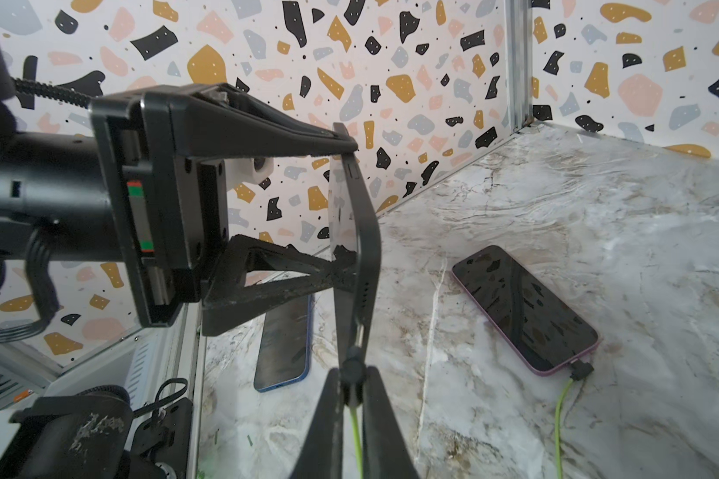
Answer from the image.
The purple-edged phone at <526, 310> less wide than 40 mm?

No.

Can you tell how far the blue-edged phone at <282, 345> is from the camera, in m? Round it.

0.38

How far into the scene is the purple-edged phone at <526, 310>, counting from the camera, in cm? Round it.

31

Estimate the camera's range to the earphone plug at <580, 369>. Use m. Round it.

0.26

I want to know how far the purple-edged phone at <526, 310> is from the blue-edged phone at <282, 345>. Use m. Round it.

0.29

